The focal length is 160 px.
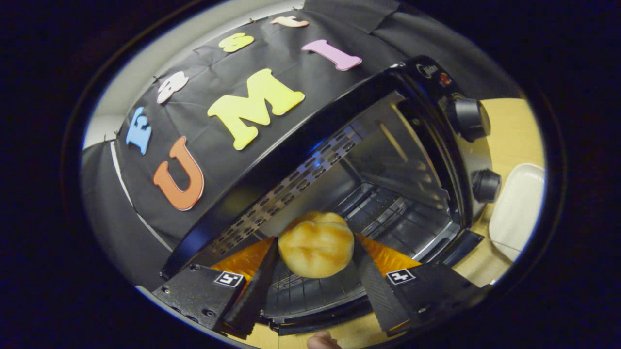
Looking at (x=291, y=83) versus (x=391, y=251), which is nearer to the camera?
(x=391, y=251)

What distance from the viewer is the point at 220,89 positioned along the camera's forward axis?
0.484 m

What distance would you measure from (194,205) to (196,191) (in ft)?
0.228

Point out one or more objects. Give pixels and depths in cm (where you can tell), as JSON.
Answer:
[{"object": "electric oven", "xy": [388, 160]}, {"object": "bread roll", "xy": [316, 244], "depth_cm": 11.5}, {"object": "wire rack", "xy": [388, 213]}]

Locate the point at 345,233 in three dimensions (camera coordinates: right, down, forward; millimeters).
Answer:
(29, 56, 128)

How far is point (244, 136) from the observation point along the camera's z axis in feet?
1.698

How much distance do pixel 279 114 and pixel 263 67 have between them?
0.300 meters

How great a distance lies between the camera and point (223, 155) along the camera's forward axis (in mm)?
517

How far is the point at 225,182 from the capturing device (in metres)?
0.518

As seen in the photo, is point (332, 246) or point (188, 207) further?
point (188, 207)

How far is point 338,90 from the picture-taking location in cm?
51.0

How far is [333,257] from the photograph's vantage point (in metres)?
0.109

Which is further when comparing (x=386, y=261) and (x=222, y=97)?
(x=222, y=97)

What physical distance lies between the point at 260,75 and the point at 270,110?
8.59 inches

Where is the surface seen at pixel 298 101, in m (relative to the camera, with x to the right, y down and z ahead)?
(-0.052, -0.323, 0.513)

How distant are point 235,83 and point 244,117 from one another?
0.217 metres

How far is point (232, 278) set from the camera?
0.063m

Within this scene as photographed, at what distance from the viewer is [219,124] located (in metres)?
0.506
